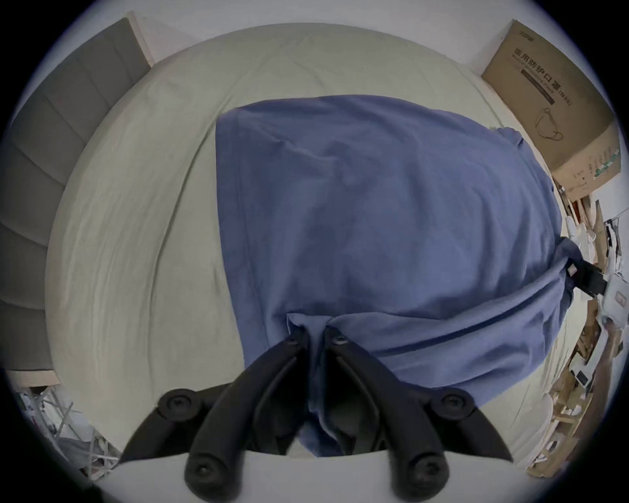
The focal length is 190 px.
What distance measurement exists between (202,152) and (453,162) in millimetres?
259

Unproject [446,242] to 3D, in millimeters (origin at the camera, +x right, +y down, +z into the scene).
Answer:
(114, -9, 136)

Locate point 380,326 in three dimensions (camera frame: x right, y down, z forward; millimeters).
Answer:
(47, 53, 122)

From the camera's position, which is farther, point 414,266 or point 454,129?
point 454,129

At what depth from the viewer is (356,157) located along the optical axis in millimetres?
144

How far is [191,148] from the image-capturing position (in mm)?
141

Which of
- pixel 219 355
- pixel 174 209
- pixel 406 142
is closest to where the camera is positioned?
pixel 219 355

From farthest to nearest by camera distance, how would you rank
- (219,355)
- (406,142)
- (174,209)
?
(406,142)
(174,209)
(219,355)

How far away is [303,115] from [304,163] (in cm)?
6.6

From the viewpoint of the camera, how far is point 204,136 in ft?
0.477

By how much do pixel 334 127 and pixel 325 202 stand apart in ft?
0.275

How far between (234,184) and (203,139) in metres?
0.078

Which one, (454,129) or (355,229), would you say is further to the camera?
(454,129)

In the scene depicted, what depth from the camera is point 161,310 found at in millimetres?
109

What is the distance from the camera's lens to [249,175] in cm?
13.5

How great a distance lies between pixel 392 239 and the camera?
134 millimetres

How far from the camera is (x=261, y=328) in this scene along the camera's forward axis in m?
0.111

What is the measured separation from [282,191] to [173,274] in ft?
0.350

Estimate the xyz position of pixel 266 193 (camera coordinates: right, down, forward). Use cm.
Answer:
(-3.6, -4.4, 13.3)

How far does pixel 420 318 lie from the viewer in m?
0.125

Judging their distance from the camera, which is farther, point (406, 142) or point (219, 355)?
point (406, 142)

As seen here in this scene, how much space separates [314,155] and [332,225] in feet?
0.204

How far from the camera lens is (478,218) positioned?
0.462ft
